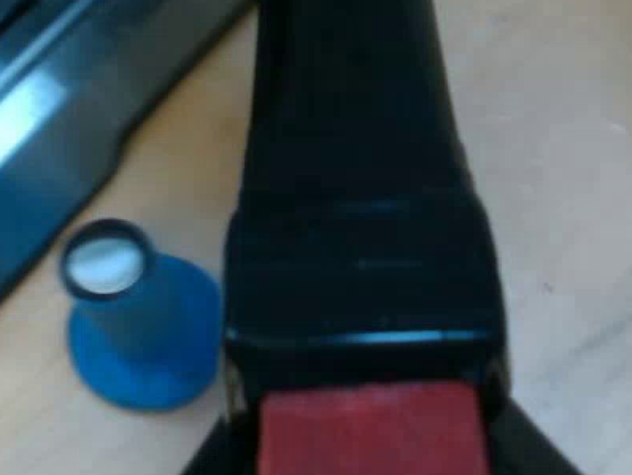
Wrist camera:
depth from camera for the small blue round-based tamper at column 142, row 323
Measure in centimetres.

26.2

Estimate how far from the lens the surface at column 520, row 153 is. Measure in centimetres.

33.4

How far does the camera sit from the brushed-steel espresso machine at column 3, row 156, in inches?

11.0

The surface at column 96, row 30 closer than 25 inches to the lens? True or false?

True

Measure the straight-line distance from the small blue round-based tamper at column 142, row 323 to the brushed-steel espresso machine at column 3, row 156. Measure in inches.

2.5

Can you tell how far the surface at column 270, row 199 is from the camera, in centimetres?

9.1

